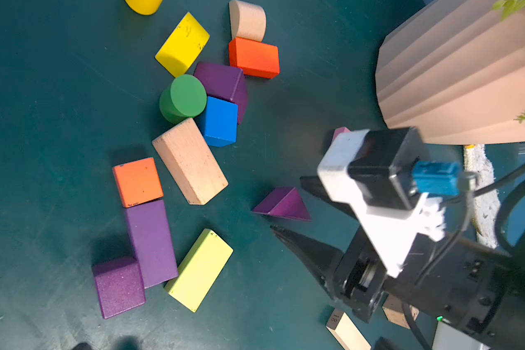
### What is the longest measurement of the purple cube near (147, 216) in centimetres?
The object referred to as the purple cube near (147, 216) is roughly 5.9 cm long.

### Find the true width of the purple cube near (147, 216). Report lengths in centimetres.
Measured across, the purple cube near (147, 216) comes to 2.8 cm.

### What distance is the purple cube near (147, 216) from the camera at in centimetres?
The depth of the purple cube near (147, 216) is 21.2 cm.

